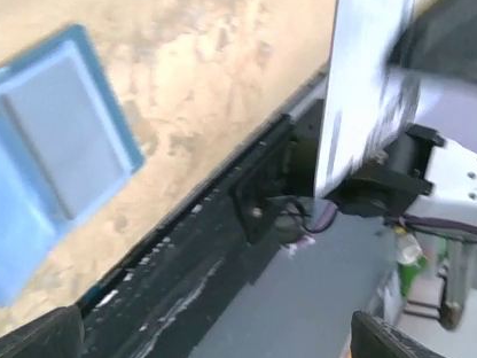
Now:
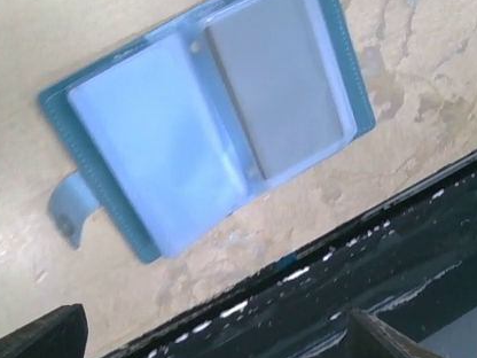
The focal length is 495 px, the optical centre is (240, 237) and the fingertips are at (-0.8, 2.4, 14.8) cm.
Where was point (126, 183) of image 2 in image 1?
out of view
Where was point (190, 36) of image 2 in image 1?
out of view
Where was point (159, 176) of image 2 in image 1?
out of view
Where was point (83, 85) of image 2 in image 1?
out of view
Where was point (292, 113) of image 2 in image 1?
[83, 159]
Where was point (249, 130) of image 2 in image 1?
[51, 179]
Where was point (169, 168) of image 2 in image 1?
out of view
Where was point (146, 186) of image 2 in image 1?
out of view
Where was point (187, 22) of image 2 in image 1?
out of view
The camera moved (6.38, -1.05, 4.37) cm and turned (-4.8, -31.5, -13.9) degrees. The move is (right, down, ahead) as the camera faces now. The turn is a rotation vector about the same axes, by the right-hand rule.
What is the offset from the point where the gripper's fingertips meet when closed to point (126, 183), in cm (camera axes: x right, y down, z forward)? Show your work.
In image 1: out of view, so can't triangulate
Depth by eye ≈ 23.5 cm
Right of the camera = (x − centre x) × depth / focal length = (126 − 240) × 23.5 / 495 = -5.4 cm
Down from the camera = (y − centre y) × depth / focal length = (183 − 237) × 23.5 / 495 = -2.6 cm
From the fingertips = (right, down, depth) − fingertips = (-5.4, -2.6, 23.5) − (-0.8, 2.4, 14.8) = (-4.6, -5.0, 8.7) cm
Would the fingertips close on that exact spot? no
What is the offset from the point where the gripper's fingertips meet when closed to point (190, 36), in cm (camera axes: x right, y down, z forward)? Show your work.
In image 1: out of view, so can't triangulate
Depth by eye ≈ 23.3 cm
Right of the camera = (x − centre x) × depth / focal length = (190 − 240) × 23.3 / 495 = -2.4 cm
Down from the camera = (y − centre y) × depth / focal length = (36 − 237) × 23.3 / 495 = -9.5 cm
From the fingertips = (right, down, depth) − fingertips = (-2.4, -9.5, 23.3) − (-0.8, 2.4, 14.8) = (-1.6, -11.9, 8.5) cm
Would the fingertips close on that exact spot? no
